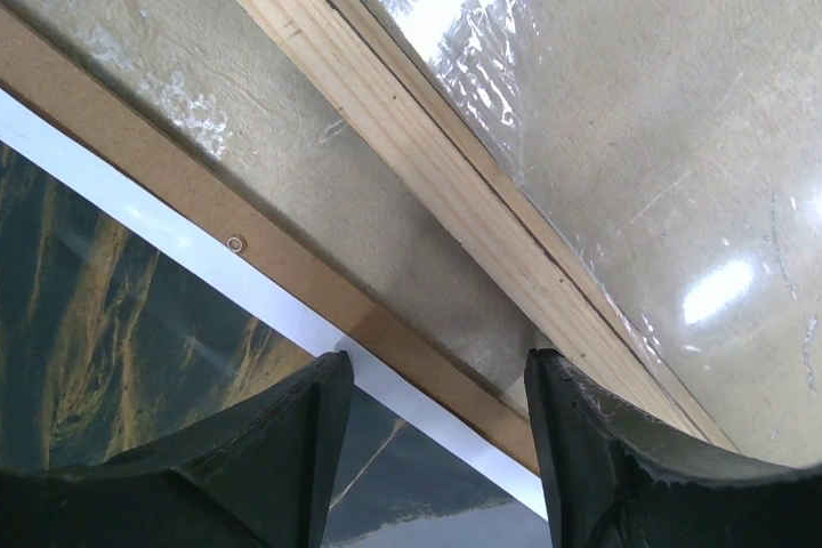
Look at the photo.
Prompt: How far apart are the fingertips and the brown backing board seen at x=17, y=59?
Response: approx. 0.134 meters

